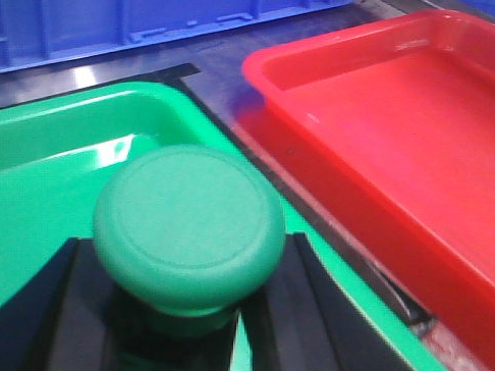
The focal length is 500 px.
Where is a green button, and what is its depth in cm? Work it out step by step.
Pixel: (189, 219)
Opposite edges: (116, 173), (262, 283)
Size in the image = √((262 - 116)² + (283 - 173)²) = 183 px
Physical size ≈ 3.3 cm
Distance from the camera = focal length · physical size / size in the image = 500 · 3.3 / 183 = 9.0 cm
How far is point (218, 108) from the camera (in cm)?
37.9
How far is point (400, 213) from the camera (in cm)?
26.4
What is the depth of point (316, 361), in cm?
7.9
